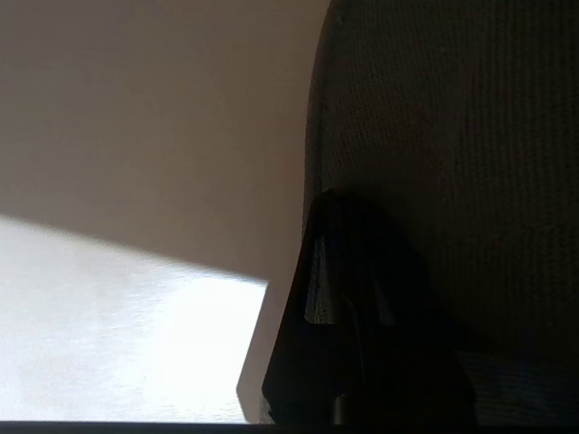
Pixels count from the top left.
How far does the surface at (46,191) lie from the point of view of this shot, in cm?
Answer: 14.8 cm
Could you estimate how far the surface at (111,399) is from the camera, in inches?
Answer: 5.5 in
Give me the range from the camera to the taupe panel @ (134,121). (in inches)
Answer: 5.7 in
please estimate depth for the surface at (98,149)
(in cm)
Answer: 14.6 cm
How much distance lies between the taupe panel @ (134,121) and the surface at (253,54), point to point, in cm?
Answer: 5.0 cm
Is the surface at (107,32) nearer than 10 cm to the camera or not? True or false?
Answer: false
